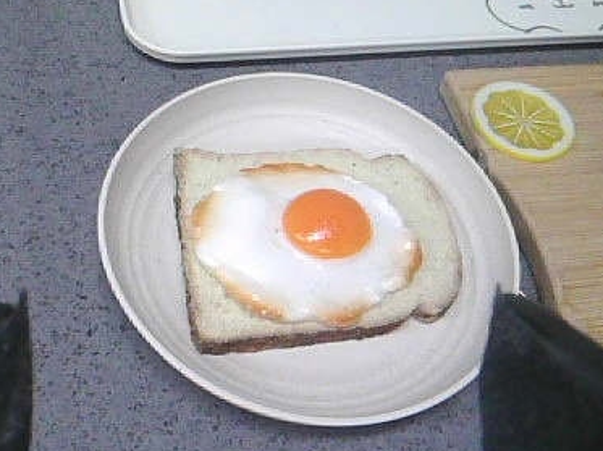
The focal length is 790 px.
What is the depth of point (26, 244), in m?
0.373
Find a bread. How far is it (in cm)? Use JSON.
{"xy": [225, 325], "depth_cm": 34.1}
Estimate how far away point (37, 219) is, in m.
0.383
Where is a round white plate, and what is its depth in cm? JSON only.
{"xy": [379, 379], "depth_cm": 34.9}
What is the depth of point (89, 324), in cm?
35.2
